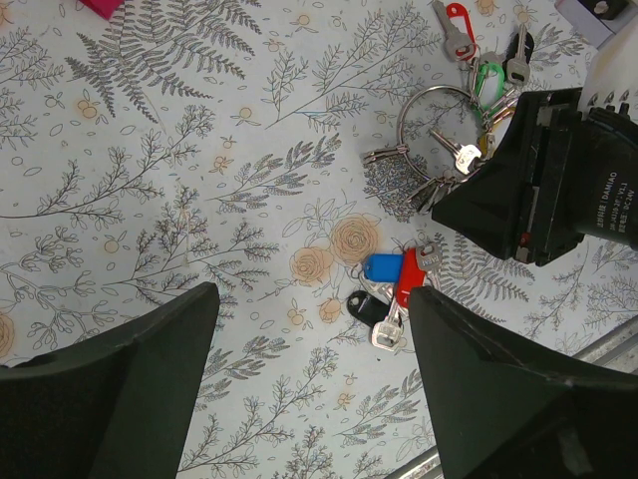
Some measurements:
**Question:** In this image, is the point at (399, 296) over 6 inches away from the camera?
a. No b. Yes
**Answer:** b

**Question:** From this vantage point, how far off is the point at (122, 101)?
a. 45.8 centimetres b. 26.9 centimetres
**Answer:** b

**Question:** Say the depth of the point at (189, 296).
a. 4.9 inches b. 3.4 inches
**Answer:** a

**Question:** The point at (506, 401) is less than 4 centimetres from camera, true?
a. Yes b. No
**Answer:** b

